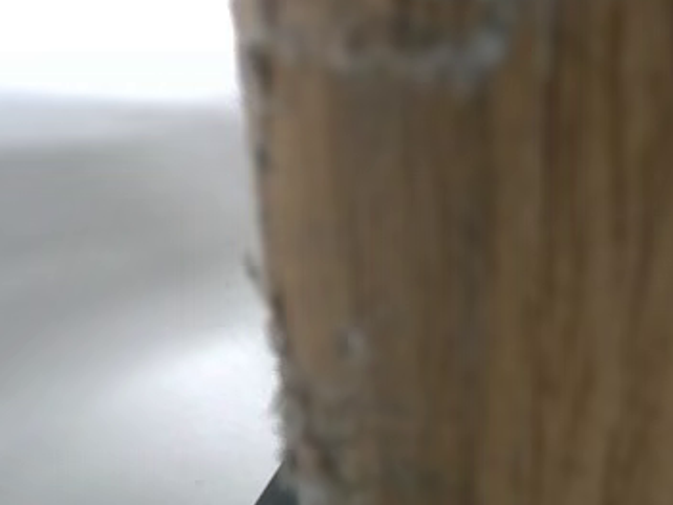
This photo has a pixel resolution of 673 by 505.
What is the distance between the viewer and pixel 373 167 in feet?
0.126

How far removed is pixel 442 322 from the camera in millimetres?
39

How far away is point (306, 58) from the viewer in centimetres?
3.8

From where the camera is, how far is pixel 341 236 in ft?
0.132

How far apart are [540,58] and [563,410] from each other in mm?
18

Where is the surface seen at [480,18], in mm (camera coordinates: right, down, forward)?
(7, -11, 35)

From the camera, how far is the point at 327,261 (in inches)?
1.61

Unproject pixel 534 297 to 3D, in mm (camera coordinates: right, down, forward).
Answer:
(10, 2, 37)

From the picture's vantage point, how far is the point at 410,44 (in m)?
0.036

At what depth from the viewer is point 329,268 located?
0.134ft

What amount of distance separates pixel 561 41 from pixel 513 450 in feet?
0.070

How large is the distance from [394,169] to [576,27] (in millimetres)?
11

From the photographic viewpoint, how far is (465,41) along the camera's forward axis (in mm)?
36

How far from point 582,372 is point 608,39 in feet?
0.054

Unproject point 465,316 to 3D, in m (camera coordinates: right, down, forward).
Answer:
(0.007, 0.003, 0.039)

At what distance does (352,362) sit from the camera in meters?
0.042
